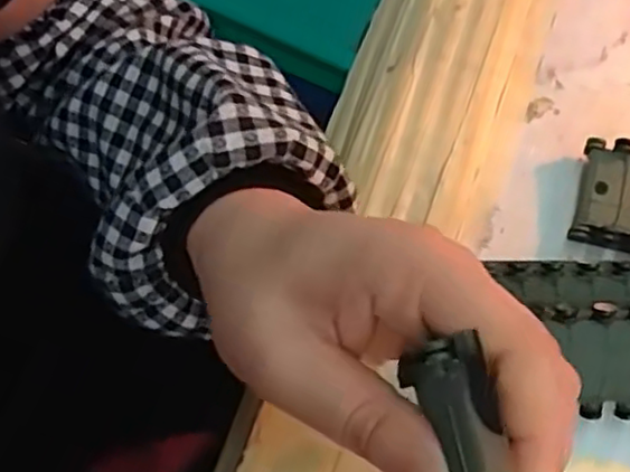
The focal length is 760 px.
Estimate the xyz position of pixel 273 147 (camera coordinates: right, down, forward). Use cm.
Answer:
(-1.3, -2.9, 24.6)

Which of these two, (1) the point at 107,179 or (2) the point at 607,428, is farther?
(1) the point at 107,179

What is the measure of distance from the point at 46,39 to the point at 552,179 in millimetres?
219

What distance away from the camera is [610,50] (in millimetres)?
333

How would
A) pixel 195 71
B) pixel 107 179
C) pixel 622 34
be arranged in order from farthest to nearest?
pixel 622 34 → pixel 107 179 → pixel 195 71

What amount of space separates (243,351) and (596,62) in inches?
8.68

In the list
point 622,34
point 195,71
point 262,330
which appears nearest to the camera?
point 262,330

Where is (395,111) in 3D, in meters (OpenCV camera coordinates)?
(0.034, -0.052, 0.317)

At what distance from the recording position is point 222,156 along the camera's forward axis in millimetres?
241

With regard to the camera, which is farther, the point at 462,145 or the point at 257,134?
the point at 462,145

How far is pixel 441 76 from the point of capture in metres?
0.322

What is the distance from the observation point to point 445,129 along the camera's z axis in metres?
0.315

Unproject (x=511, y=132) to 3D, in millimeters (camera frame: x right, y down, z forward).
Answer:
(85, -45, 320)

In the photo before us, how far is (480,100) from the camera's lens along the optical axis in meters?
0.320

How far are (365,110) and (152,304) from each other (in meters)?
0.121

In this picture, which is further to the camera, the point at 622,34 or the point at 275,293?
the point at 622,34

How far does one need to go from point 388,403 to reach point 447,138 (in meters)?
0.154

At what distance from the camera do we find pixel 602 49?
0.333 m

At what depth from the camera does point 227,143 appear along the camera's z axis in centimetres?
24.1

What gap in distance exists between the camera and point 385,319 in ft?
0.653

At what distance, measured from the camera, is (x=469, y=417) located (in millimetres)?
172

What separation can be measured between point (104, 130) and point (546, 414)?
0.665 feet

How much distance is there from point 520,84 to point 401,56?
5.4cm
